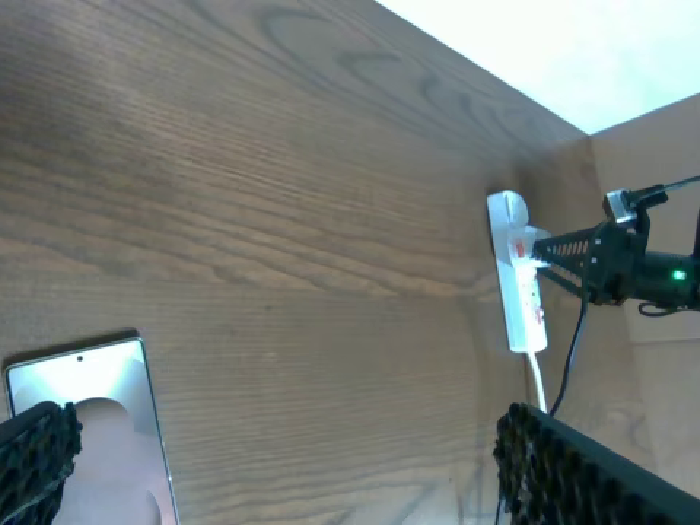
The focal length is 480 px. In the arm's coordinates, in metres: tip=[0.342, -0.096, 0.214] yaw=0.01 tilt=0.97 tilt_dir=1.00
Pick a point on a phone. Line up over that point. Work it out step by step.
Phone: pixel (92, 376)
Where the gripper would land: (38, 415)
Gap right in the image ≈ 0.023 m
Gap up in the image ≈ 0.022 m
Image right, in the arm's axes = (cos(yaw), sin(yaw)) = (cos(0.01), sin(0.01)) = (1.000, 0.010)
Image up, in the arm's axes = (-sin(yaw), cos(yaw)) = (-0.010, 1.000)
Move = gap right × image right + gap up × image up = 0.023 × (1.000, 0.010) + 0.022 × (-0.010, 1.000) = (0.023, 0.022) m
New position = tip + move = (0.342, -0.096) + (0.023, 0.022) = (0.365, -0.074) m
Distance to move = √(0.023² + 0.022²) = 0.032 m
Lined up to begin with (within 0.02 m)? 0.032 ≥ 0.02, so no
